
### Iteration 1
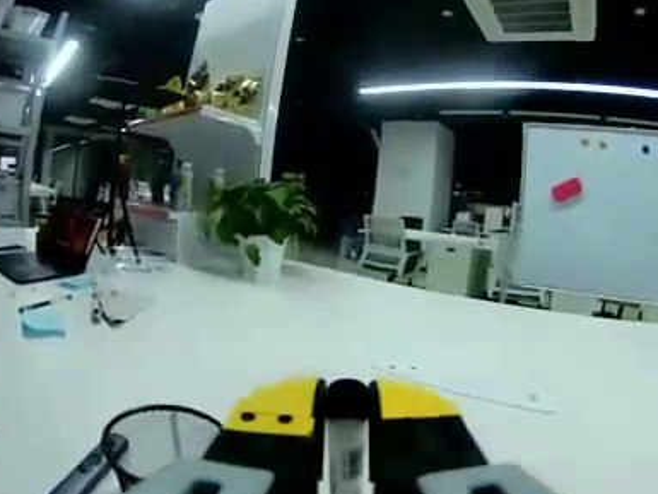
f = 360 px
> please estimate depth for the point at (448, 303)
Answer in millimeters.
979 millimetres.
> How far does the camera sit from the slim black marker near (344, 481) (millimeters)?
120 millimetres.
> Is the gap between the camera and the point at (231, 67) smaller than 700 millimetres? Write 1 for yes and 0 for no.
0
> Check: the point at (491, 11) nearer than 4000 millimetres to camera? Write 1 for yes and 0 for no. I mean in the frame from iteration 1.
1

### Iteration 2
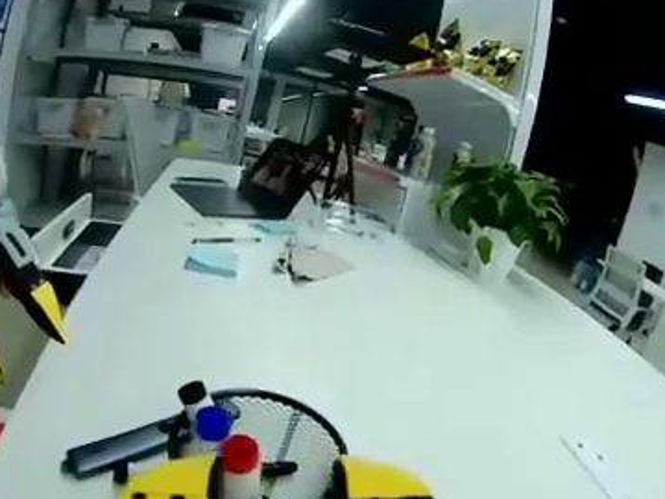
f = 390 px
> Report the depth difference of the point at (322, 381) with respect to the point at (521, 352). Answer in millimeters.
-213 millimetres.
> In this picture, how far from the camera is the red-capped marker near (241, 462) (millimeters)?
109 millimetres.
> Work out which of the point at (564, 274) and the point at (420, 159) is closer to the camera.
The point at (420, 159).
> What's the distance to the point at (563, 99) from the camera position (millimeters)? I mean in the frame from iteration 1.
3731 millimetres.

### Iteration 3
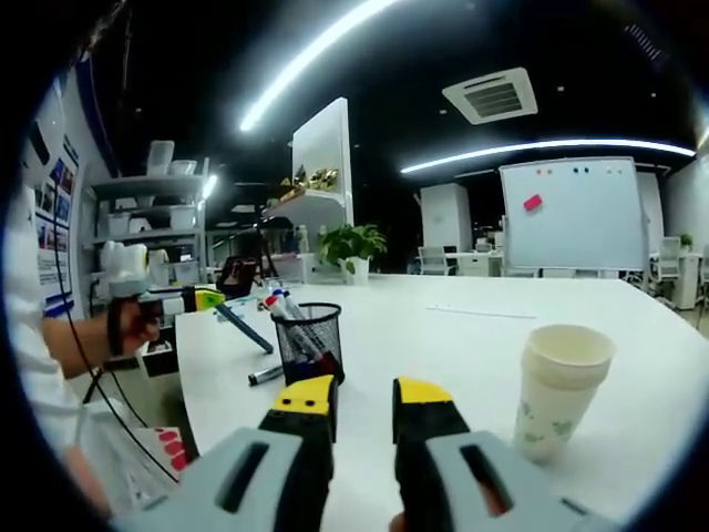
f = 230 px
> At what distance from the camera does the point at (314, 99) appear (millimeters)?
2267 millimetres.
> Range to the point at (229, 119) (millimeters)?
2315 millimetres.
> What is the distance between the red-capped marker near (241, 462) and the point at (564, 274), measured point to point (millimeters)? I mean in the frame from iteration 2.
5909 millimetres.

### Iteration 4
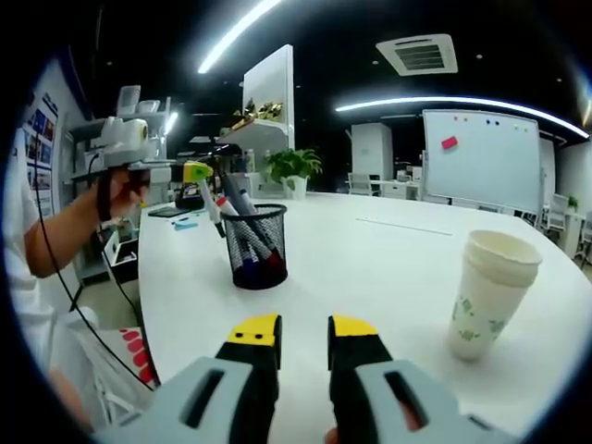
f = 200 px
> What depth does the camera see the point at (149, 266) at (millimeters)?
278 millimetres.
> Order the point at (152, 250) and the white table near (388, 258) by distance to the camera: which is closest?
The white table near (388, 258).
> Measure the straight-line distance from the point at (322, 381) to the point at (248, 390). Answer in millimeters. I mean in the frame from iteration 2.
203 millimetres.
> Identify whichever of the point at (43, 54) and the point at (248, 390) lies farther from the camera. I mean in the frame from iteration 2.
The point at (43, 54).
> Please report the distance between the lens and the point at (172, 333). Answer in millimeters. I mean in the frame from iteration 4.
140 millimetres.
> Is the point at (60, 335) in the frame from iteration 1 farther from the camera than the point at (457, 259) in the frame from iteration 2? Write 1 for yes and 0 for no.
0
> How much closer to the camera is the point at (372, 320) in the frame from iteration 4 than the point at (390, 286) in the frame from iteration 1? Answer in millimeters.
991 millimetres.
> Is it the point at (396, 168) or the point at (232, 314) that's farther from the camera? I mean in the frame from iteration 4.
The point at (396, 168).
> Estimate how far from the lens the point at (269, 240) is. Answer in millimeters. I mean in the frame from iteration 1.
1045 millimetres.
